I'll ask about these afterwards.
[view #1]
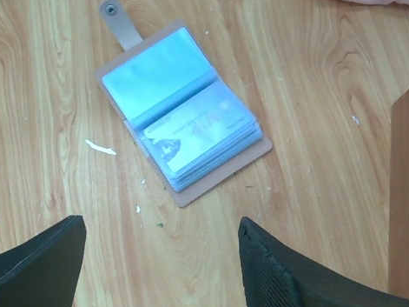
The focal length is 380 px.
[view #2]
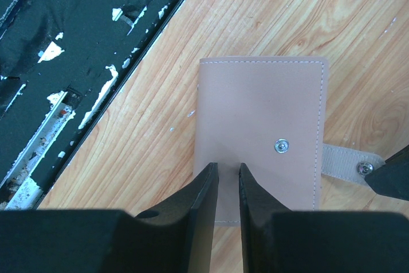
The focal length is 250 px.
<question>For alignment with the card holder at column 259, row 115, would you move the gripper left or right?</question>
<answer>right</answer>
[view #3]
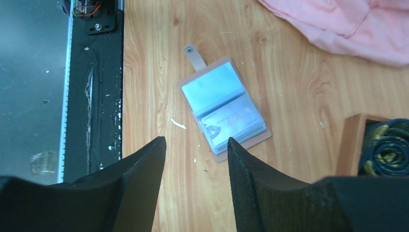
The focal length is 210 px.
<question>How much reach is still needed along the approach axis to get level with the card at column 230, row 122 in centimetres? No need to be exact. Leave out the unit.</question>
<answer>13</answer>
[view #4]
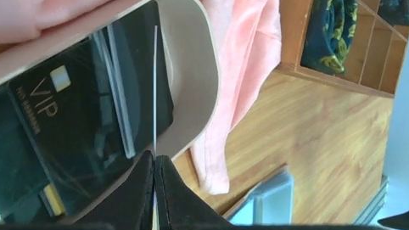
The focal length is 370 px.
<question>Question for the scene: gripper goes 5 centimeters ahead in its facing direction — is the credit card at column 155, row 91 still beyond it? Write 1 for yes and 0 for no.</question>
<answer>1</answer>
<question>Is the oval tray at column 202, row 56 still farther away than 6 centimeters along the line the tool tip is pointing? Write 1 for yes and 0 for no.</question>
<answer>1</answer>
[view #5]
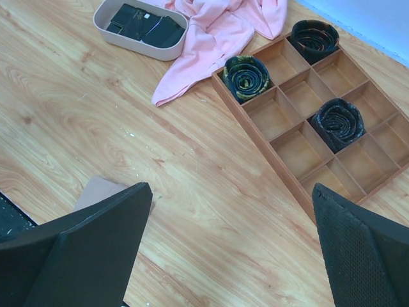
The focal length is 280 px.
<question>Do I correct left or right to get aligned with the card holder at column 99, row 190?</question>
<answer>left</answer>
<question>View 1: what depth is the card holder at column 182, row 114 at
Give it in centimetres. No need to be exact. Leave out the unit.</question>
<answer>35</answer>
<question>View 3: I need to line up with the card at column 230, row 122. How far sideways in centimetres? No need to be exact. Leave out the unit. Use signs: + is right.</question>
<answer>5</answer>
